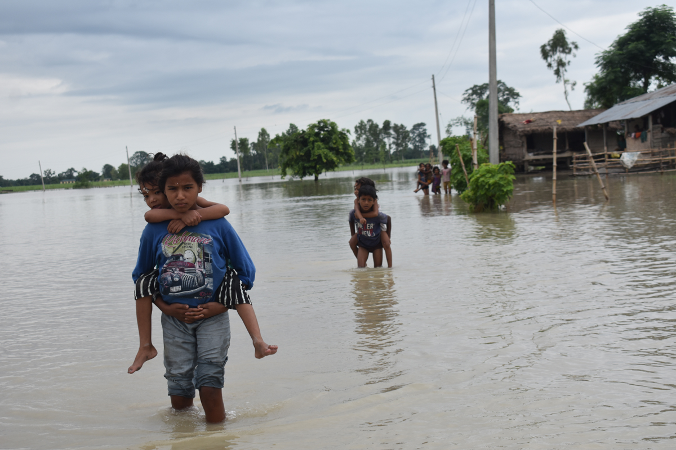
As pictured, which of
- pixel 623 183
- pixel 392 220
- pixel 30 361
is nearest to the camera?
pixel 30 361

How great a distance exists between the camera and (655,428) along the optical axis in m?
3.07

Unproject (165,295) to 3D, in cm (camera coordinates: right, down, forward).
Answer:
(-96, 39, 338)

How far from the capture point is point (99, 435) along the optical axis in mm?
3537

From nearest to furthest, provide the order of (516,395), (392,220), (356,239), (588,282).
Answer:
(516,395)
(588,282)
(356,239)
(392,220)

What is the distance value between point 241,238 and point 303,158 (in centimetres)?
4669

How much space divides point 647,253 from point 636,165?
24.1m

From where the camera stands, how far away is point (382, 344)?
504 cm

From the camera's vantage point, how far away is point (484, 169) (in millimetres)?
16344

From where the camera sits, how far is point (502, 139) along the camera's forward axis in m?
42.6

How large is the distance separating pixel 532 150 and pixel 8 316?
1556 inches

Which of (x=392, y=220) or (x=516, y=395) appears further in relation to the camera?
(x=392, y=220)

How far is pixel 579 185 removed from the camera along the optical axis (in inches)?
963

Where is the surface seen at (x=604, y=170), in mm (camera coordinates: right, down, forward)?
(13365, -2730, 30500)

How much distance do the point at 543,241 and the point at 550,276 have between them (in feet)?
10.4

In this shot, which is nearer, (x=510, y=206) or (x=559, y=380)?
(x=559, y=380)

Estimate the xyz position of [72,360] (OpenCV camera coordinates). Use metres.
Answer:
(-2.25, 1.15, 5.16)

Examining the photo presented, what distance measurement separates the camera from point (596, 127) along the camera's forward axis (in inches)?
1571

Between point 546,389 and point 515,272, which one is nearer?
point 546,389

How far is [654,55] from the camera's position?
41.7 meters

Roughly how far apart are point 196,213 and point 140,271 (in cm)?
50

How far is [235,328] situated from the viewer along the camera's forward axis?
598cm

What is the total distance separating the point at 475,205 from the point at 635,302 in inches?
435
